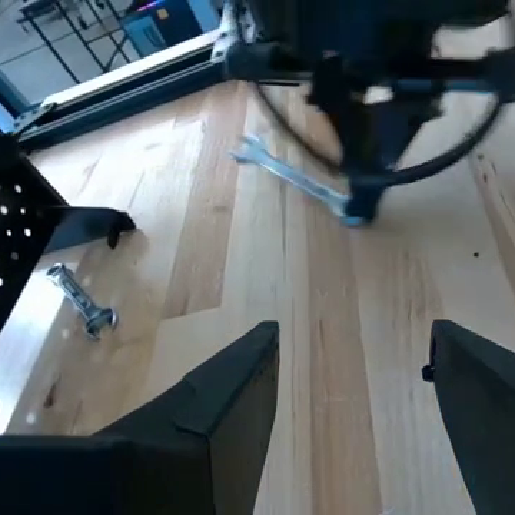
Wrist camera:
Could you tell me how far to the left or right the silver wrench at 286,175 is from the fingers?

left by 36 mm

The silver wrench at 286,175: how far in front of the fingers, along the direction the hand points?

259 mm

